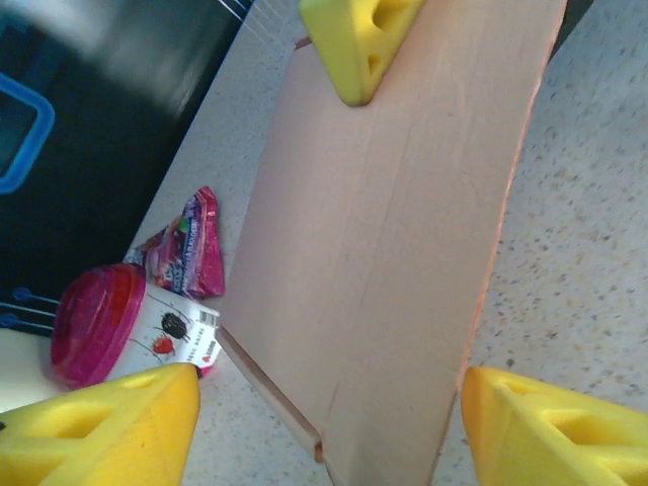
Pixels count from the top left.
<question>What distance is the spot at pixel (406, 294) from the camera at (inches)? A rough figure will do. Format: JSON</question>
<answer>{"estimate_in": 4}</answer>
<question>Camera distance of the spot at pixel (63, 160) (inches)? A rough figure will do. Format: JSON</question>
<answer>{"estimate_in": 20}</answer>
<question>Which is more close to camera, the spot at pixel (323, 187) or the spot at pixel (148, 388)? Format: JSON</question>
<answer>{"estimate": "spot at pixel (148, 388)"}</answer>
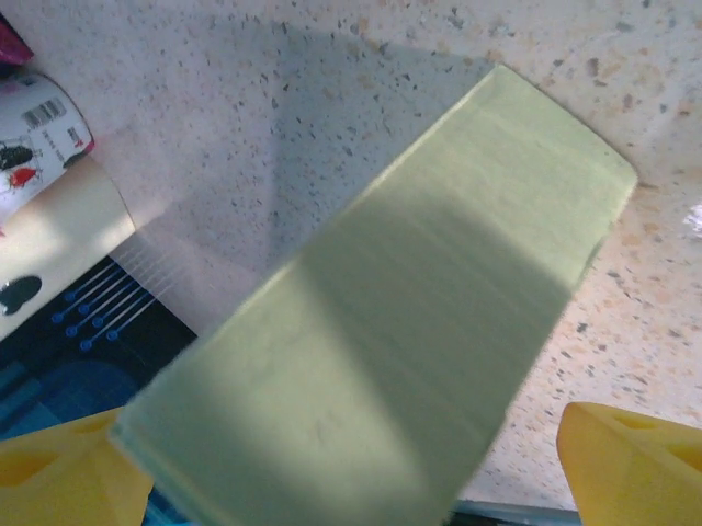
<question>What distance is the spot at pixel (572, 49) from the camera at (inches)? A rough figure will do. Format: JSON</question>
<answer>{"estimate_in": 3}</answer>
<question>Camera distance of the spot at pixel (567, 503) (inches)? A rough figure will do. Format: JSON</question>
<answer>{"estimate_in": 9}</answer>
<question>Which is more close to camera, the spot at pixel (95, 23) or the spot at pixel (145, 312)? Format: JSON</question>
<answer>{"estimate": "spot at pixel (95, 23)"}</answer>
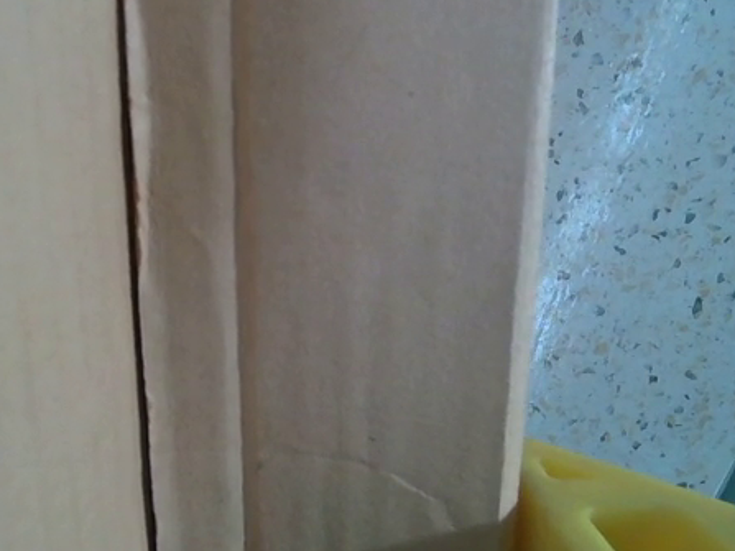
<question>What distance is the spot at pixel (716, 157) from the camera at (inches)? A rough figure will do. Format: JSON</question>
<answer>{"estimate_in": 6}</answer>
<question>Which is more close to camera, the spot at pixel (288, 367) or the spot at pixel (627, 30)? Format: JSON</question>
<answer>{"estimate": "spot at pixel (288, 367)"}</answer>
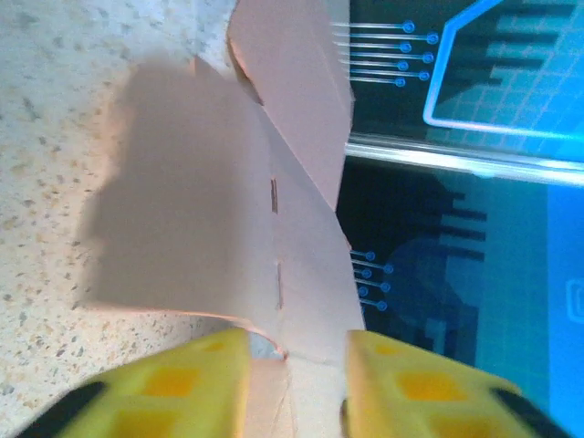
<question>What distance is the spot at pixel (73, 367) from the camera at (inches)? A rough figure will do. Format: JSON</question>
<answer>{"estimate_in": 5}</answer>
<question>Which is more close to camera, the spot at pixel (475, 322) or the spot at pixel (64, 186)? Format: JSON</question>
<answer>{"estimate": "spot at pixel (64, 186)"}</answer>
